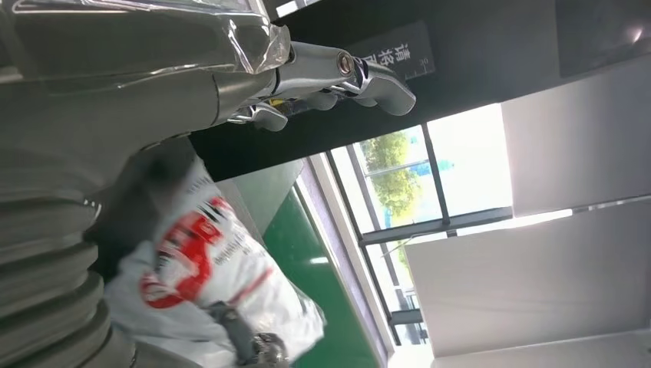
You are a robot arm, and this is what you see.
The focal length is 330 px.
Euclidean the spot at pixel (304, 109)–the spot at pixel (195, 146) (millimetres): 151
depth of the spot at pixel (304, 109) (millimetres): 353
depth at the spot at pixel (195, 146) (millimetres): 406
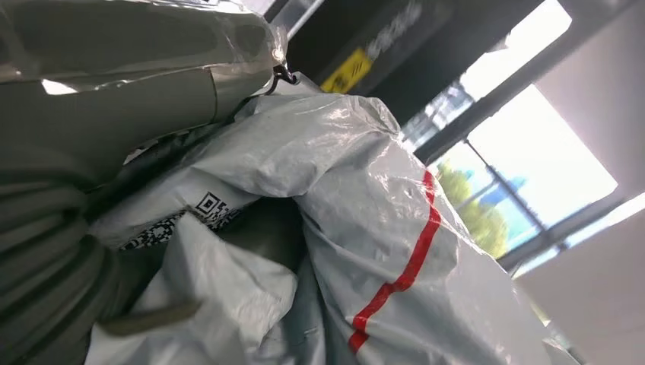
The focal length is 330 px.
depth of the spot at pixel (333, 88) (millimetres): 332
